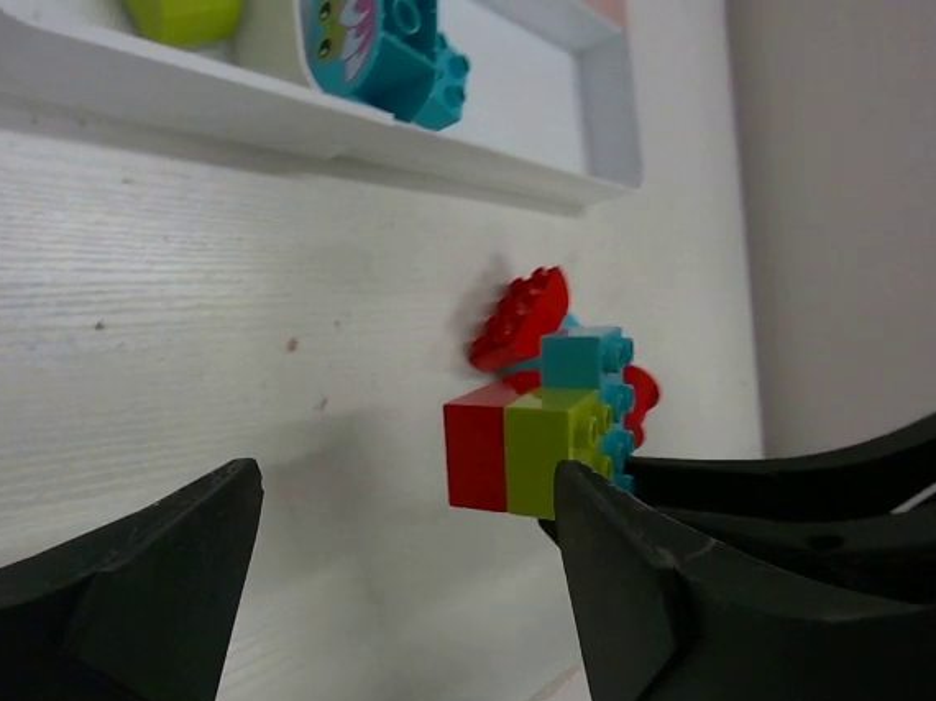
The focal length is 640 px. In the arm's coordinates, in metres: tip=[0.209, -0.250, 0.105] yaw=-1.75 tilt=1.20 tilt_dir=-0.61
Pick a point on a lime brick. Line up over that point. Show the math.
Lime brick: at (555, 426)
Spot straight below the gripper: (202, 477)
Gap right in the picture ≈ 0.040 m
Gap up in the picture ≈ 0.012 m
Picture right, in the arm's axes = (cos(yaw), sin(yaw)) = (cos(-1.75), sin(-1.75)) = (-0.178, -0.984)
Picture up, in the arm's axes = (-sin(yaw), cos(yaw)) = (0.984, -0.178)
Move = gap right × picture right + gap up × picture up = 0.040 × (-0.178, -0.984) + 0.012 × (0.984, -0.178) = (0.005, -0.041) m
Goal = tip + move = (0.209, -0.250) + (0.005, -0.041) = (0.214, -0.291) m
Distance to move = √(0.005² + (-0.041)²) = 0.041 m
Lined up to begin with (within 0.02 m)? 0.041 ≥ 0.02, so no
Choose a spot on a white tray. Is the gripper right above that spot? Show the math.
White tray: at (547, 130)
Spot straight below the gripper: (202, 477)
Gap right in the picture ≈ 0.205 m
Gap up in the picture ≈ 0.207 m
Picture right, in the arm's axes = (cos(yaw), sin(yaw)) = (cos(-1.75), sin(-1.75)) = (-0.178, -0.984)
Picture up, in the arm's axes = (-sin(yaw), cos(yaw)) = (0.984, -0.178)
Move = gap right × picture right + gap up × picture up = 0.205 × (-0.178, -0.984) + 0.207 × (0.984, -0.178) = (0.167, -0.239) m
Goal = tip + move = (0.209, -0.250) + (0.167, -0.239) = (0.376, -0.489) m
Distance to move = √(0.167² + (-0.239)²) = 0.292 m
Lined up (within 0.02 m)? 0.292 ≥ 0.02, so no
